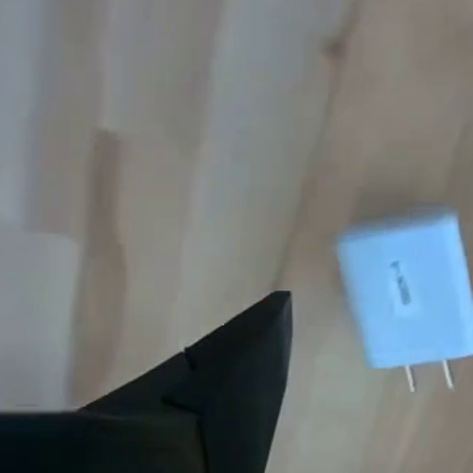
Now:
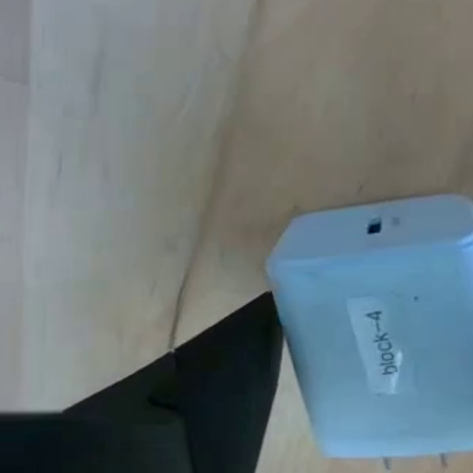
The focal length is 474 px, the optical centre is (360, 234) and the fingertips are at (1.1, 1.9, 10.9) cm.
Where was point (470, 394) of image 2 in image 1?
[459, 317]
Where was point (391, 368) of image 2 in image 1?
[407, 298]
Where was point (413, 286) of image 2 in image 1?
[417, 249]
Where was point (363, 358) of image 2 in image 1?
[390, 291]
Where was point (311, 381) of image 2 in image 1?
[361, 313]
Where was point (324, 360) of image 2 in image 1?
[368, 298]
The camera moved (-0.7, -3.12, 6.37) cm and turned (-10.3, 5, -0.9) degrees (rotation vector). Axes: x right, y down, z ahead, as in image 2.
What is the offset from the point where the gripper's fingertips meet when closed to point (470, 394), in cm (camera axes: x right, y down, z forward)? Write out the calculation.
Same point in image 1: (459, 317)
Lens distortion: small
With the camera's turn undone = (459, 317) rotated by (10.3, -5, 0.9) degrees = (415, 232)
Disparity in y = 232 - 394 = -162 px
Pixels from centre = 232 - 234 = -2 px
Depth = (focal length × move down - pixels from centre × move ahead) / disparity = (474 × (-3.12) - (-2) × 6.37) / (-162) = (-1478.88 - (-12.74)) / (-162) = -1466.14 / (-162) = 9.1 cm
Right of the camera = (x - centre x) × depth / focal length = (470 - 360) × 9.1 / 474 = 2.1 cm
Down from the camera = (y - centre y) × depth / focal length = (394 - 234) × 9.1 / 474 = 3.1 cm
Offset = (right, down, depth) - fingertips = (2.1, 3.1, 9.1) - (1.1, 1.9, 10.9) = (1.0, 1.2, -1.8) cm
Is that point where the fingertips would close? yes
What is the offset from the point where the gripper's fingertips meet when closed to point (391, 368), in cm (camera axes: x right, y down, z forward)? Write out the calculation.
Same point in image 1: (407, 298)
Lens distortion: small
With the camera's turn undone = (407, 298) rotated by (10.3, -5, 0.9) degrees = (365, 213)
Disparity in y = 213 - 368 = -155 px
Pixels from centre = 213 - 234 = -21 px
Depth = (focal length × move down - pixels from centre × move ahead) / disparity = (474 × (-3.12) - (-21) × 6.37) / (-155) = (-1478.88 - (-133.77)) / (-155) = -1345.11 / (-155) = 8.7 cm
Right of the camera = (x - centre x) × depth / focal length = (391 - 360) × 8.7 / 474 = 0.6 cm
Down from the camera = (y - centre y) × depth / focal length = (368 - 234) × 8.7 / 474 = 2.5 cm
Offset = (right, down, depth) - fingertips = (0.6, 2.5, 8.7) - (1.1, 1.9, 10.9) = (-0.5, 0.6, -2.2) cm
Is that point where the fingertips would close? yes
